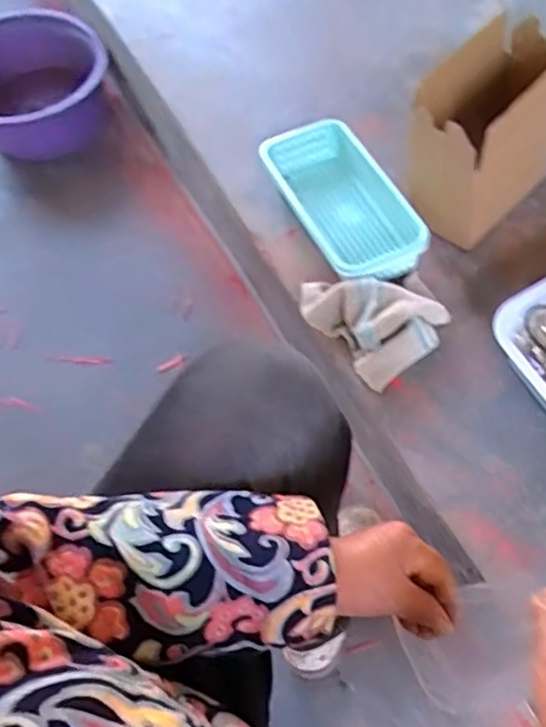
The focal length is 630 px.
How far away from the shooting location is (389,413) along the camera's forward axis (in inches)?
30.03

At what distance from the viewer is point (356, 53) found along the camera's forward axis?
1.165 meters

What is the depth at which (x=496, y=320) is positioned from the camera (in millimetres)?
739

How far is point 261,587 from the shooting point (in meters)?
0.380

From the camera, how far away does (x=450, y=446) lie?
70.4 cm

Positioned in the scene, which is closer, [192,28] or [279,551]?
[279,551]

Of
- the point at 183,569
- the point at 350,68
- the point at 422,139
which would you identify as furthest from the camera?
the point at 350,68

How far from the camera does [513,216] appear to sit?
89.6 cm

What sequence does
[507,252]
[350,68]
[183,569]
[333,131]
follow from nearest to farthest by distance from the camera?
[183,569], [507,252], [333,131], [350,68]

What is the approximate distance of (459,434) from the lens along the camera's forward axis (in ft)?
2.331

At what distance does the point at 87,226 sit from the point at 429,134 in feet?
2.536

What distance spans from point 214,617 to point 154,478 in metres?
0.123

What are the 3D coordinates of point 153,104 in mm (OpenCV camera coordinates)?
(-175, -402, 1200)

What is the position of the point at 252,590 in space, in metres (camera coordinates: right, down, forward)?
(-0.012, 0.140, 0.379)

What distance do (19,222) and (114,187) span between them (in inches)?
7.14

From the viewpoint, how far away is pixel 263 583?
38.0 cm

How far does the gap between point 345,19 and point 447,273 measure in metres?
0.553

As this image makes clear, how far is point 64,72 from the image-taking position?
4.703 feet

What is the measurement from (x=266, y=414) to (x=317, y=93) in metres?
0.834

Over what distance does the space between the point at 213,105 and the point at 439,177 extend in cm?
50.4

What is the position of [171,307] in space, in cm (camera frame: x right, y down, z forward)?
(-16.0, -8.1, 118.7)
